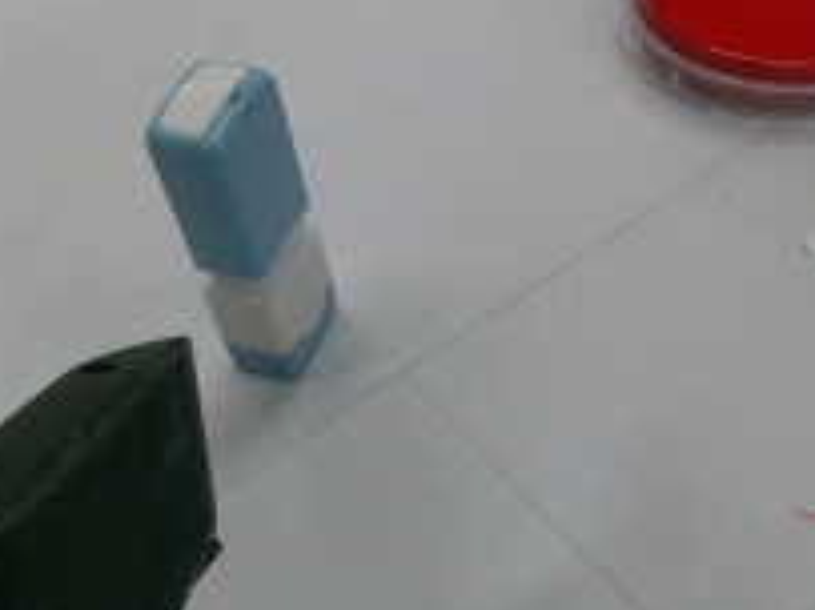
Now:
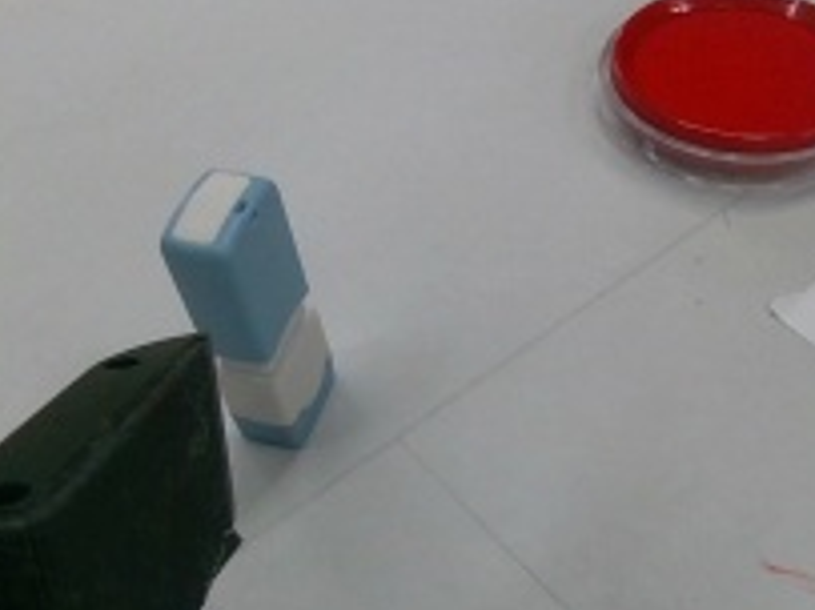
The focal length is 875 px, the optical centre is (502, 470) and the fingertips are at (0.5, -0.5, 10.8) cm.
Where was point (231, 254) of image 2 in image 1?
[223, 149]
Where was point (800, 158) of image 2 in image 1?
out of view
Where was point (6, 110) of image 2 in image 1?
out of view
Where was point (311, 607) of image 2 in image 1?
[306, 548]
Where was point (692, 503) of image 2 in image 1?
[720, 446]
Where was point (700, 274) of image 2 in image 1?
[729, 209]
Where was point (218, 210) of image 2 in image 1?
[210, 101]
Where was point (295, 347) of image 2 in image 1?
[293, 267]
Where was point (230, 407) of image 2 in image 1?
[223, 336]
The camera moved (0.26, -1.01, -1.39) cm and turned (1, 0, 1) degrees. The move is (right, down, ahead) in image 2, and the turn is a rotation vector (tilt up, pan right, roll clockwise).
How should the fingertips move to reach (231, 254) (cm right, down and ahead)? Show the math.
Same point in image 1: (223, 149)
Lens distortion: small
With the camera's turn undone = (223, 149) rotated by (-1, 0, -1) degrees = (219, 171)
Shift in y = 171 - 254 = -83 px
Pixels from centre = 171 - 470 = -299 px
Depth = (focal length · move down - pixels from centre · move ahead) / shift = (875 · (-1.01) - (-299) · (-1.39)) / (-83) = (-883.75 - 415.61) / (-83) = -1299.36 / (-83) = 15.7 cm
Right of the camera = (x - centre x) · depth / focal length = (231 - 502) · 15.7 / 875 = -4.9 cm
Down from the camera = (y - centre y) · depth / focal length = (254 - 470) · 15.7 / 875 = -3.9 cm
Offset = (right, down, depth) - fingertips = (-4.9, -3.9, 15.7) - (0.5, -0.5, 10.8) = (-5.4, -3.4, 4.9) cm
Between the fingers? no
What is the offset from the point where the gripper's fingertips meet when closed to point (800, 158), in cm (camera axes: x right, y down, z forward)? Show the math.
Same point in image 1: out of view, so can't triangulate
Depth ≈ 23.7 cm
Right of the camera = (x - centre x) · depth / focal length = (800 - 502) · 23.7 / 875 = 8.1 cm
Down from the camera = (y - centre y) · depth / focal length = (158 - 470) · 23.7 / 875 = -8.5 cm
Offset = (right, down, depth) - fingertips = (8.1, -8.5, 23.7) - (0.5, -0.5, 10.8) = (7.6, -8.0, 12.9) cm
Between the fingers? no
